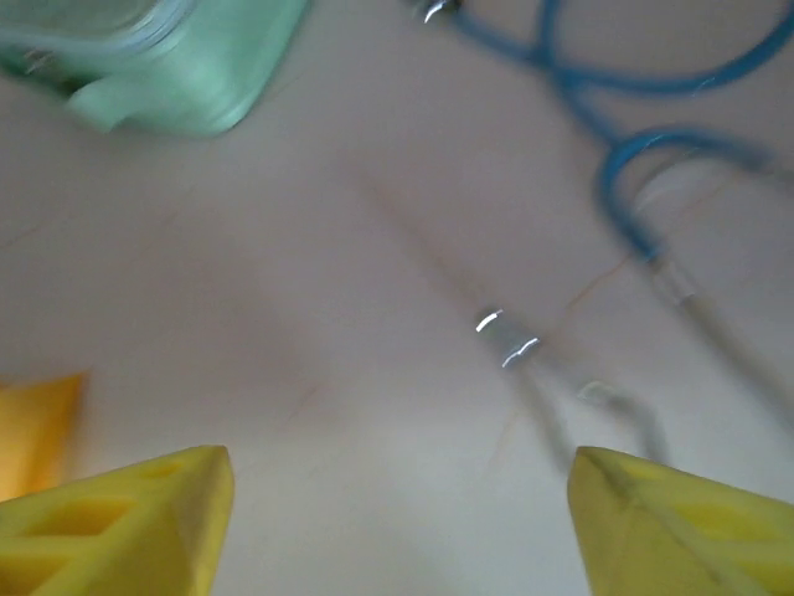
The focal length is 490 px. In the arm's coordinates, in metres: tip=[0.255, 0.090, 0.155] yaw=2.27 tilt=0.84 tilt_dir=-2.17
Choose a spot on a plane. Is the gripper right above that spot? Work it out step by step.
Plane: at (31, 428)
Going straight down, the gripper lands at: (488, 470)
Error right in the picture ~ -0.265 m
Error up in the picture ~ 0.019 m
Picture right, in the arm's axes = (cos(yaw), sin(yaw)) = (cos(2.27), sin(2.27)) = (-0.644, 0.765)
Picture up, in the arm's axes = (-sin(yaw), cos(yaw)) = (-0.765, -0.644)
Move = error right * picture right + error up * picture up = -0.265 * (-0.644, 0.765) + 0.019 * (-0.765, -0.644) = (0.156, -0.215) m
New position = tip + move = (0.255, 0.090) + (0.156, -0.215) = (0.411, -0.125) m
Distance to move = sqrt(0.156**2 + (-0.215)**2) = 0.266 m
Lined up (within 0.02 m)? 0.266 >= 0.02, so no
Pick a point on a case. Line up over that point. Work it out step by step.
Case: at (163, 63)
Going straight down, the gripper lands at: (488, 470)
Error right in the picture ~ -0.174 m
Error up in the picture ~ 0.227 m
Picture right, in the arm's axes = (cos(yaw), sin(yaw)) = (cos(2.27), sin(2.27)) = (-0.644, 0.765)
Picture up, in the arm's axes = (-sin(yaw), cos(yaw)) = (-0.765, -0.644)
Move = error right * picture right + error up * picture up = -0.174 * (-0.644, 0.765) + 0.227 * (-0.765, -0.644) = (-0.062, -0.279) m
New position = tip + move = (0.255, 0.090) + (-0.062, -0.279) = (0.193, -0.189) m
Distance to move = sqrt((-0.062)**2 + (-0.279)**2) = 0.286 m
Already lined up (within 0.02 m)? 0.286 >= 0.02, so no
